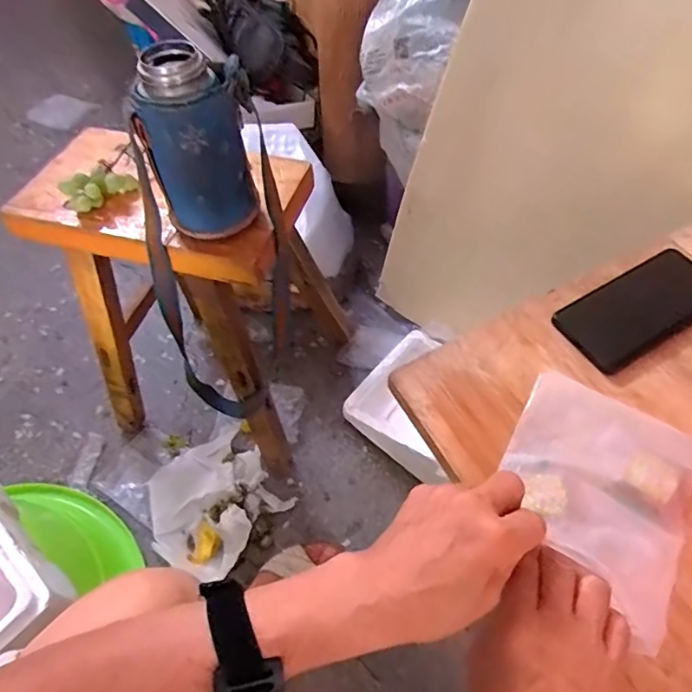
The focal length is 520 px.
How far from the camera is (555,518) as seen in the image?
0.38m

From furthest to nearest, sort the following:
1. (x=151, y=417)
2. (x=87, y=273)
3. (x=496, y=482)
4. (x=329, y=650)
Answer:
1. (x=151, y=417)
2. (x=87, y=273)
3. (x=496, y=482)
4. (x=329, y=650)

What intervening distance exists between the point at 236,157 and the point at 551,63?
0.47 meters

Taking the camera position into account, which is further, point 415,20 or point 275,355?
point 275,355

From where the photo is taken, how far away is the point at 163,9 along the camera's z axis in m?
1.10

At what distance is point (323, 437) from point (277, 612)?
0.60 meters

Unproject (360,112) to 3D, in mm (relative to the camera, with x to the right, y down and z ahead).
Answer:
(29, -466, 1033)

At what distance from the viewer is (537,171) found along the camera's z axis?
2.527ft

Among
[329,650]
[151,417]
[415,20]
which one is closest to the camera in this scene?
[329,650]

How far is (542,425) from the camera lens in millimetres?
431

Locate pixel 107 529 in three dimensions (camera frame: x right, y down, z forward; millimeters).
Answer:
(-370, 285, 805)

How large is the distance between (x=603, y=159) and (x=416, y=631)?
26.35 inches

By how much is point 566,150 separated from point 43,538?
940mm

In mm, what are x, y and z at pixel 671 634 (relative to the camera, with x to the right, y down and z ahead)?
(217, 192, 346)

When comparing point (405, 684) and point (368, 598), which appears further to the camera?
point (405, 684)

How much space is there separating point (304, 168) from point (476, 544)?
50.6 centimetres

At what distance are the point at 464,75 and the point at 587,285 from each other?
1.367ft

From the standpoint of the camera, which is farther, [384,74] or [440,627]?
[384,74]

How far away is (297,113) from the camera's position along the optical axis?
1121mm

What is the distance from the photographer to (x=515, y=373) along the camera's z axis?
463 mm

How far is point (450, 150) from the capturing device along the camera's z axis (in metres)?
0.82

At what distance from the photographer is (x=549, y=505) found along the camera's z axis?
382 millimetres

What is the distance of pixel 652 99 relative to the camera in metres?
0.65
